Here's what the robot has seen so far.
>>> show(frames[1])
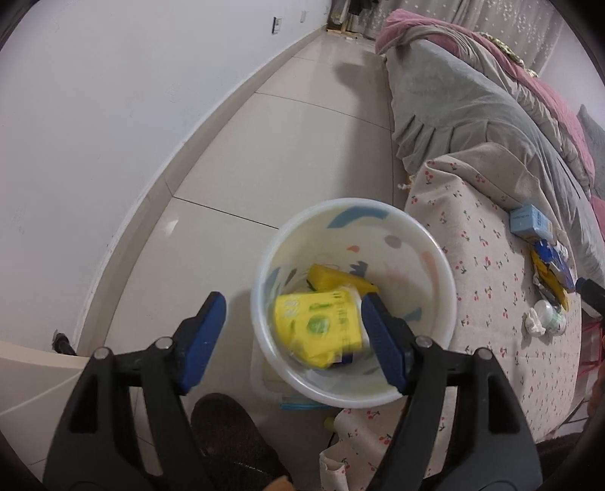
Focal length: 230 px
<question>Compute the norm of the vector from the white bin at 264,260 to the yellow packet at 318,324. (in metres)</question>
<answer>0.070 meters</answer>
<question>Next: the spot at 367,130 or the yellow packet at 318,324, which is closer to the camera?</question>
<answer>The yellow packet at 318,324</answer>
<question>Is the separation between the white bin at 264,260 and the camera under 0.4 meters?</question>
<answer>Yes</answer>
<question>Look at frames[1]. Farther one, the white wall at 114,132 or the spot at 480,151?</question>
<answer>The white wall at 114,132</answer>
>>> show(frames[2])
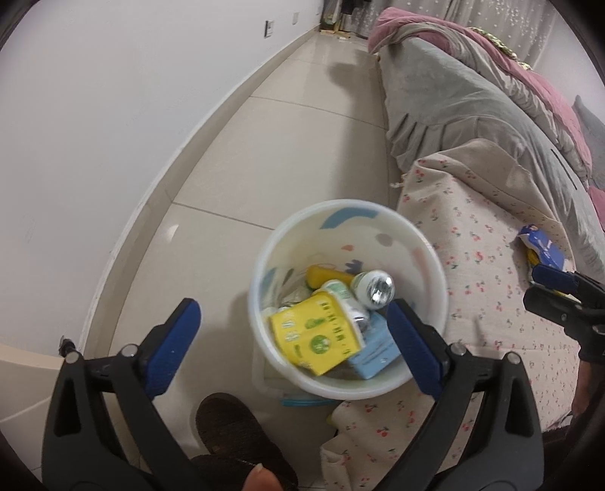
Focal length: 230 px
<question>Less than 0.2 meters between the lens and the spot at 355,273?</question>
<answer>No</answer>
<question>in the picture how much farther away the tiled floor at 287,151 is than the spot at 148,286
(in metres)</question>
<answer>0.230 meters</answer>
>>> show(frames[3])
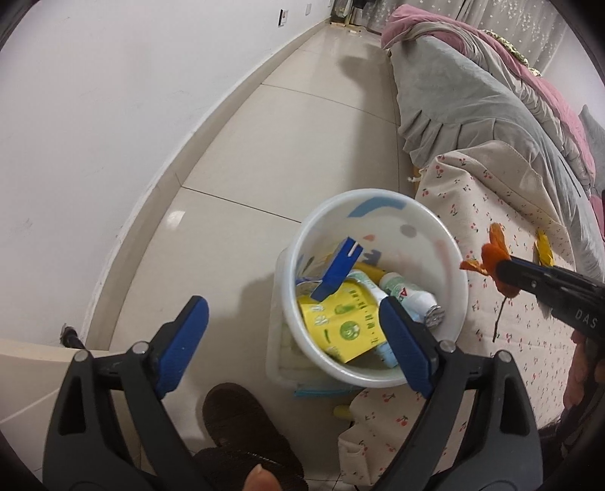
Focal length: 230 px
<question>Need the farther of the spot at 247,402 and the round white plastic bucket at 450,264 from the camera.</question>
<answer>The spot at 247,402</answer>
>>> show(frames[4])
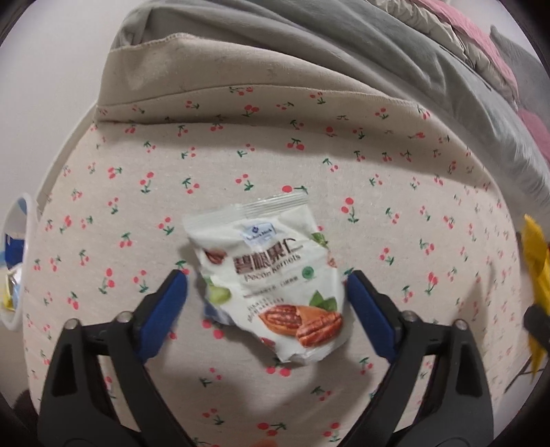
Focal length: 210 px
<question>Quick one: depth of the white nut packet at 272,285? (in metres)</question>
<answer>0.103 meters</answer>
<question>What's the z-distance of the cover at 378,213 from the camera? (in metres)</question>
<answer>0.138 meters</answer>
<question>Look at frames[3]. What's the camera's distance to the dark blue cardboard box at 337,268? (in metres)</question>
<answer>0.198 meters</answer>
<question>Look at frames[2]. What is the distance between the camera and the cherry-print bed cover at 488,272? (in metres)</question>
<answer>0.201 meters</answer>
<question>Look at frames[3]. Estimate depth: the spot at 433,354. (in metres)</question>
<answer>0.062 meters</answer>
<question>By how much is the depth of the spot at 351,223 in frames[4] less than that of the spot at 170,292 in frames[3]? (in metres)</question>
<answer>0.301 meters</answer>
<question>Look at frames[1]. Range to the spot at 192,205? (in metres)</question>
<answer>0.538 meters</answer>
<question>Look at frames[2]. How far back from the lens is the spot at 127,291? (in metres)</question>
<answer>0.432 meters</answer>
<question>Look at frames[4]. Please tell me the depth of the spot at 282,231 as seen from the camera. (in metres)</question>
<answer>0.115 meters</answer>
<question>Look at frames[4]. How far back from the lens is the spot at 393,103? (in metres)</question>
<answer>0.121 meters</answer>
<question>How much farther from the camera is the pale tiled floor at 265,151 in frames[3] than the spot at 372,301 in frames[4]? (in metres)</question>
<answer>0.546 meters</answer>
